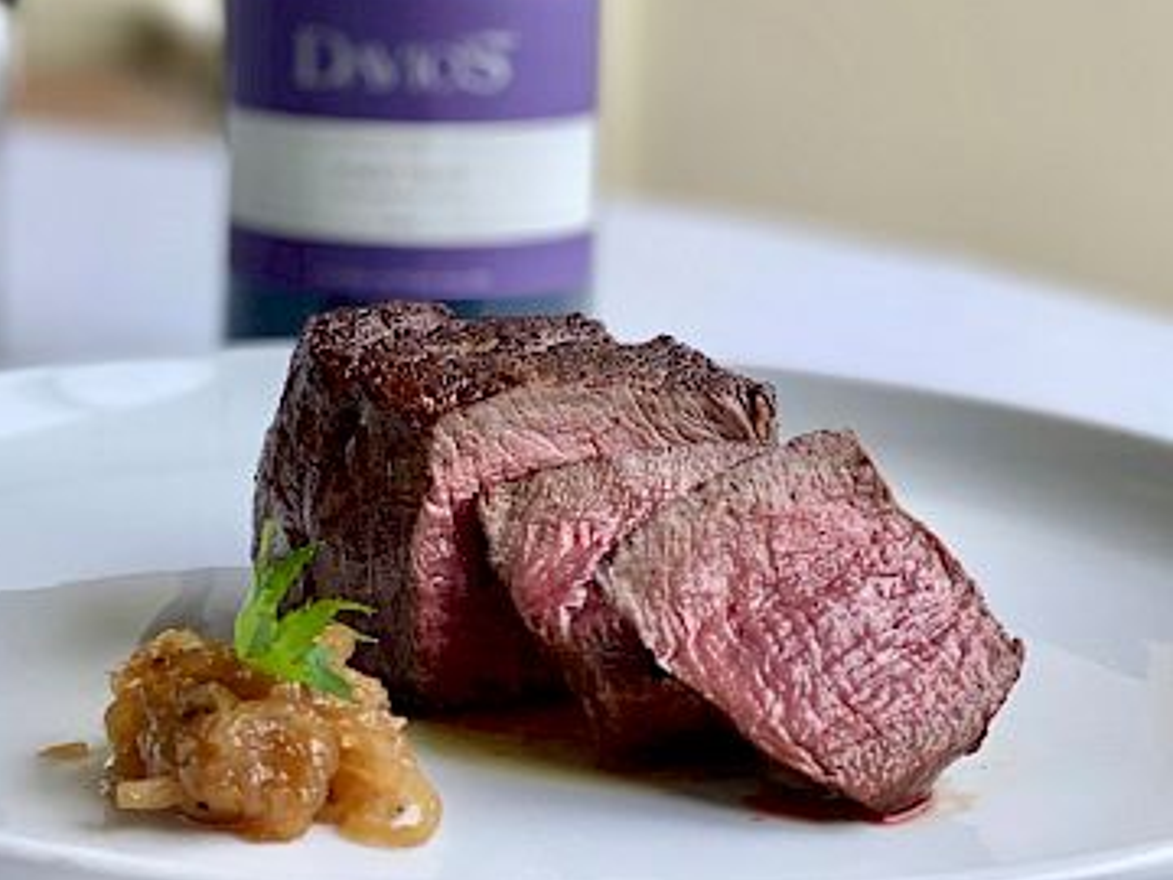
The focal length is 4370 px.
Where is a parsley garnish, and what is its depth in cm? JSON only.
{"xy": [291, 627], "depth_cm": 59.7}
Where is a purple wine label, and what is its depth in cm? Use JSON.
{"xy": [415, 47], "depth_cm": 85.0}
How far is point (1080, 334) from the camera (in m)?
1.009
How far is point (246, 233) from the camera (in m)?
0.878
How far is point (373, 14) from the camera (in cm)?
84.9
